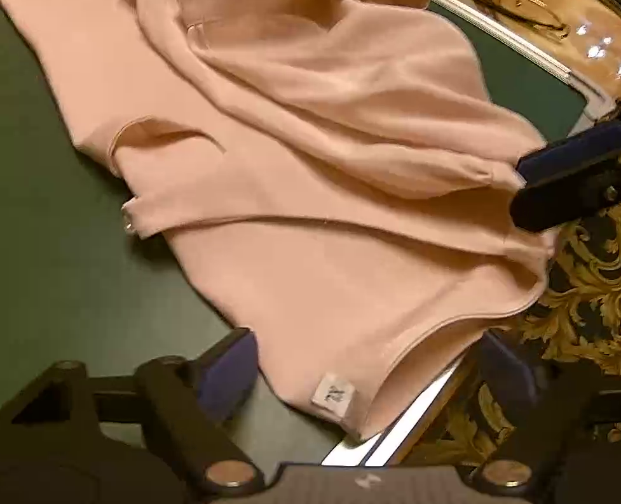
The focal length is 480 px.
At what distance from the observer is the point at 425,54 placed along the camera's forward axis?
23.5cm

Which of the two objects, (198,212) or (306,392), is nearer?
(306,392)

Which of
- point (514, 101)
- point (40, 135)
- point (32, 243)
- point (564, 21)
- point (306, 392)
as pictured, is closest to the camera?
point (306, 392)

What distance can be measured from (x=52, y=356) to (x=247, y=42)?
0.639 feet

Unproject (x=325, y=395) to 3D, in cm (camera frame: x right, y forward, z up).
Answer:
(0.4, 15.5, -4.8)

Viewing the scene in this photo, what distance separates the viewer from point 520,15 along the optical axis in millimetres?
388

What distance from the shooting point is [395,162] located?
19.9 cm

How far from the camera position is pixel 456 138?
0.212 m

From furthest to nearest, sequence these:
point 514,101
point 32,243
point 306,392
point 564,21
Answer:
1. point 564,21
2. point 514,101
3. point 32,243
4. point 306,392

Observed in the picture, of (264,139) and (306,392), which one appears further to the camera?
(264,139)

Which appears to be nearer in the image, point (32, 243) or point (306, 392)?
point (306, 392)

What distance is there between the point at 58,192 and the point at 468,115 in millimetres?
200

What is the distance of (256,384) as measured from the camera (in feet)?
0.552

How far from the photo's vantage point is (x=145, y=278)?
0.188m

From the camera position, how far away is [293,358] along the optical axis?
0.553 feet

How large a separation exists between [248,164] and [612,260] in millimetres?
938

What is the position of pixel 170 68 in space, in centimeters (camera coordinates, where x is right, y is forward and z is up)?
(-8.0, 24.6, 10.0)

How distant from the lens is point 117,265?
0.622 ft

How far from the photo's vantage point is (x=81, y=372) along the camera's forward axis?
0.095 m

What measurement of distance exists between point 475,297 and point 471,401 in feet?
1.917

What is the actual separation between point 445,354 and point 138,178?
0.466ft

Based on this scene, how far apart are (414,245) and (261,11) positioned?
175 millimetres

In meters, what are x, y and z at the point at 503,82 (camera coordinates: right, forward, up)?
(0.132, 0.300, 0.117)
